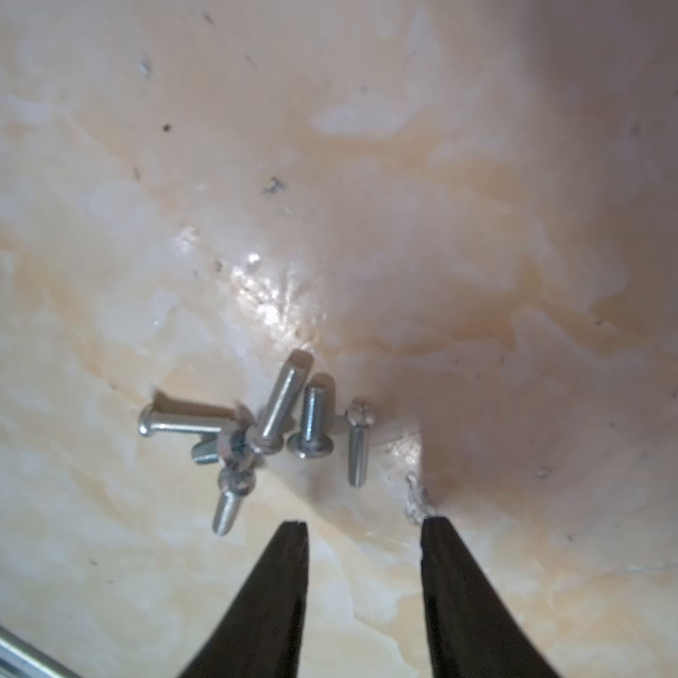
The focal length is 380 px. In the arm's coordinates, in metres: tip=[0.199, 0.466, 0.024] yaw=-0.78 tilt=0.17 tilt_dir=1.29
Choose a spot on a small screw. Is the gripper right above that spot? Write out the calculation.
Small screw: at (263, 434)
Going straight down, the gripper lands at: (364, 510)
Error right in the image ≈ -0.027 m
Error up in the image ≈ 0.023 m
Image right, in the arm's axes = (cos(yaw), sin(yaw)) = (cos(-0.78), sin(-0.78)) = (0.711, -0.703)
Image up, in the arm's axes = (-sin(yaw), cos(yaw)) = (0.703, 0.711)
Move = error right · image right + error up · image up = -0.027 · (0.711, -0.703) + 0.023 · (0.703, 0.711) = (-0.003, 0.035) m
Target = tip + move = (0.199, 0.466) + (-0.003, 0.035) = (0.196, 0.501) m
Length of the move = √((-0.003)² + 0.035²) = 0.035 m
Lined up (within 0.02 m)? 0.035 ≥ 0.02, so no
